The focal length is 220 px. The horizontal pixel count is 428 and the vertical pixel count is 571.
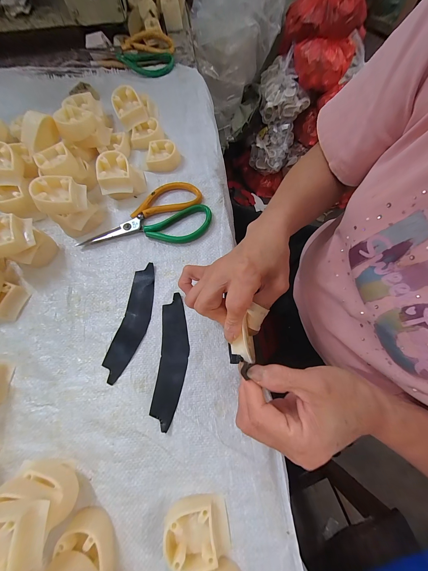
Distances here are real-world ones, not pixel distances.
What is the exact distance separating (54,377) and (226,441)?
0.716 feet

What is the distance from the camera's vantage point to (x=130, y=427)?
0.813 feet

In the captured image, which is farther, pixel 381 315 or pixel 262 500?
pixel 262 500

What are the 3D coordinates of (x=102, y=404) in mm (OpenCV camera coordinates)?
(-129, 138, 255)

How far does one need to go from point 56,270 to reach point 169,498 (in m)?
0.314

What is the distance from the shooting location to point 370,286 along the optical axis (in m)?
0.216

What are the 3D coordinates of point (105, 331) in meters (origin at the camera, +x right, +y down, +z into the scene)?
(-0.140, 0.060, 0.286)

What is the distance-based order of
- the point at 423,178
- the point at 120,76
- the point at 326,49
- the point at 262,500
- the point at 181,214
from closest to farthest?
the point at 423,178 → the point at 262,500 → the point at 181,214 → the point at 120,76 → the point at 326,49

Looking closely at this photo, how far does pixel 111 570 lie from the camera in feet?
0.688

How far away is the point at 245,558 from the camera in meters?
0.211

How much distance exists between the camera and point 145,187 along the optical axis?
0.353m

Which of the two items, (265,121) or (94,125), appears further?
(265,121)

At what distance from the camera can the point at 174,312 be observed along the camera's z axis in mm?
291

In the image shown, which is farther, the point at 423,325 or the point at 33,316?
the point at 33,316

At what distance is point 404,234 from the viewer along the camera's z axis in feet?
0.613

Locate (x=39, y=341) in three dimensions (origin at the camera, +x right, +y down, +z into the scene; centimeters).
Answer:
(-22.4, 7.1, 28.4)

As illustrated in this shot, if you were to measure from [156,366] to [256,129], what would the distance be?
1.299 m

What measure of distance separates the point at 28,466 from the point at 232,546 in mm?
215

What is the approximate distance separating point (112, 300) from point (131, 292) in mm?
28

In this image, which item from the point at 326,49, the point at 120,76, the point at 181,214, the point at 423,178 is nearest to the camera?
the point at 423,178

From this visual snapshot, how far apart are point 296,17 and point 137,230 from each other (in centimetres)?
121.4

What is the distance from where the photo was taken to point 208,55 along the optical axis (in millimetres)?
779

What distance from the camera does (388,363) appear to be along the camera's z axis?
0.711 feet
